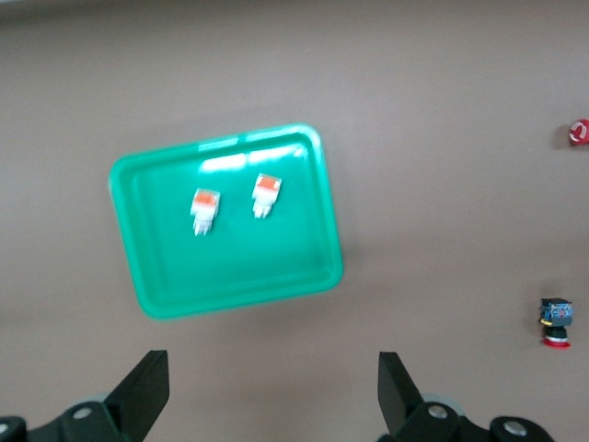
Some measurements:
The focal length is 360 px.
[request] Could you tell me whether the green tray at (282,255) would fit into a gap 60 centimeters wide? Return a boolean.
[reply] true
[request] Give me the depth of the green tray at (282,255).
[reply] 58.5 centimeters
